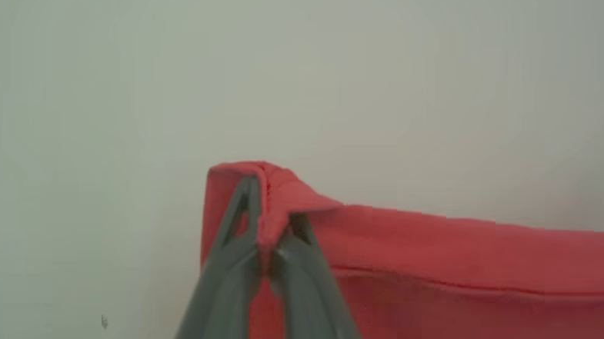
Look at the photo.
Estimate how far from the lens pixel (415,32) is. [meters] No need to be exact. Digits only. 0.28
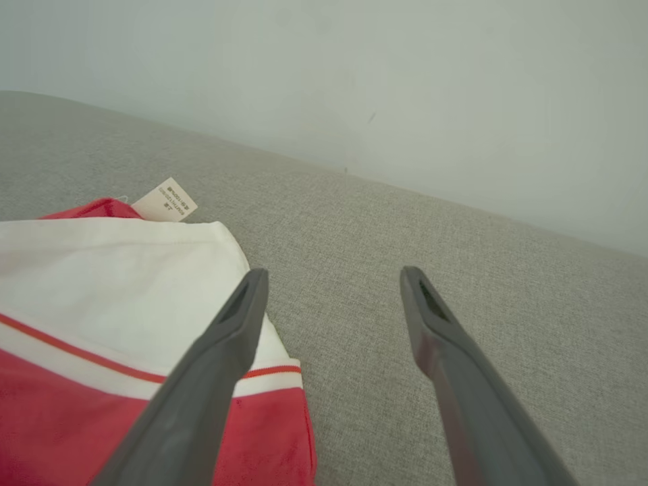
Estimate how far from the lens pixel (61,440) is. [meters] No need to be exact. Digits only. 0.13
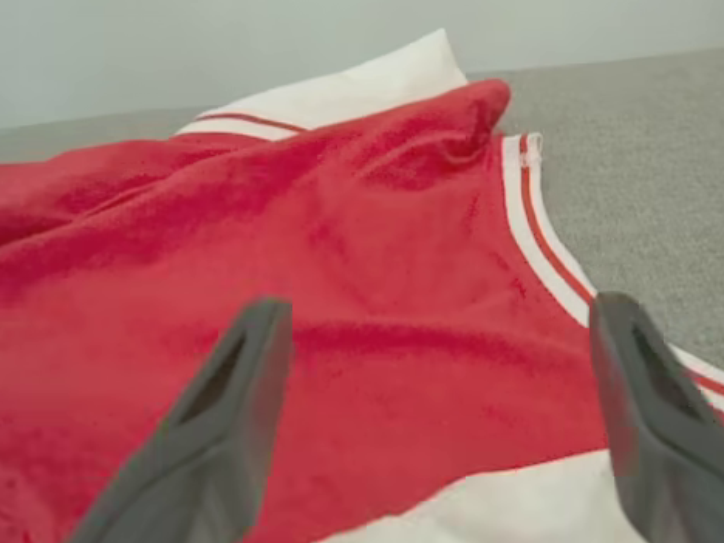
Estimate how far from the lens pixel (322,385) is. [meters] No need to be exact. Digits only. 0.22
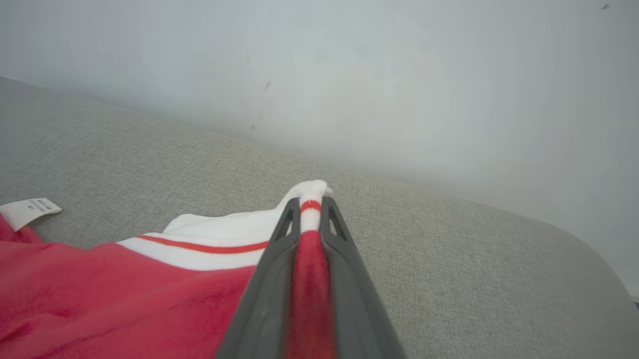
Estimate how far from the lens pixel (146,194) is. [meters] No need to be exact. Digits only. 0.22
